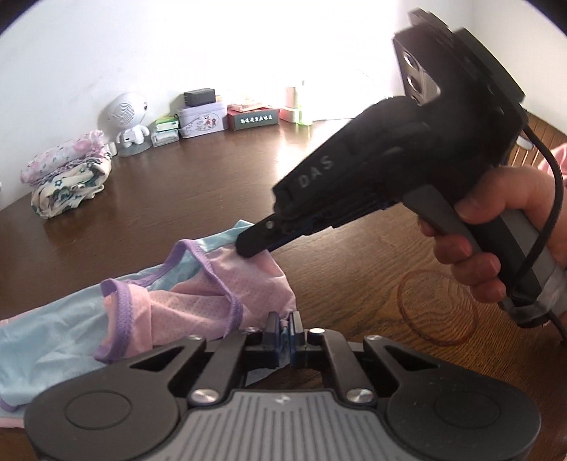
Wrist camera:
How far does the small garment at 198,301 sit from the dark wooden table at 177,198? Don't use digits.
Answer:
Nineteen centimetres
How far from the surface at 318,446 is the surface at 267,122? Don't use digits.
Answer:
Fifty-eight centimetres
What's the range from the camera to the dark wooden table at 177,198? Don't use digits.
Answer:
Thirty centimetres
